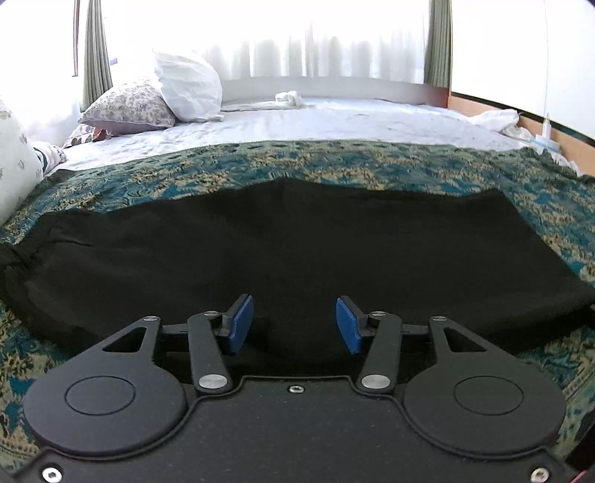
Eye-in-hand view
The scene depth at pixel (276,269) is 224 millimeters.
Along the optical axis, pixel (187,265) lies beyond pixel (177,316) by 50 millimeters.
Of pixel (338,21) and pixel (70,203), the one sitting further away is pixel (338,21).
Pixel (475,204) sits 302 millimeters from the camera.
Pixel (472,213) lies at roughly 295 millimeters from the camera.
